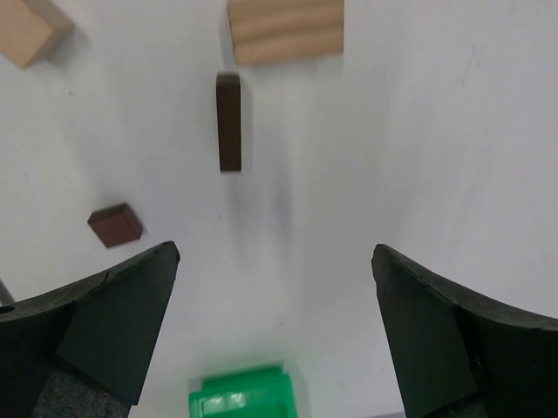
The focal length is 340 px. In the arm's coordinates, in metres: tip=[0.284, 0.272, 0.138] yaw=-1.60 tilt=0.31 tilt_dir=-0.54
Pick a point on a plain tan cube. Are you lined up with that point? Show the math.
Plain tan cube: at (33, 26)
Where the gripper would land: (254, 134)
Error right in the picture ≈ -0.109 m
Error up in the picture ≈ 0.078 m
Picture right, in the arm's axes = (cos(yaw), sin(yaw)) = (cos(-1.60), sin(-1.60)) = (-0.029, -1.000)
Picture up, in the arm's axes = (-sin(yaw), cos(yaw)) = (1.000, -0.029)
Move = error right × picture right + error up × picture up = -0.109 × (-0.029, -1.000) + 0.078 × (1.000, -0.029) = (0.081, 0.107) m
Goal = tip + move = (0.284, 0.272) + (0.081, 0.107) = (0.365, 0.379) m
Length of the move = √(0.081² + 0.107²) = 0.134 m
Lined up (within 0.02 m)? 0.134 ≥ 0.02, so no
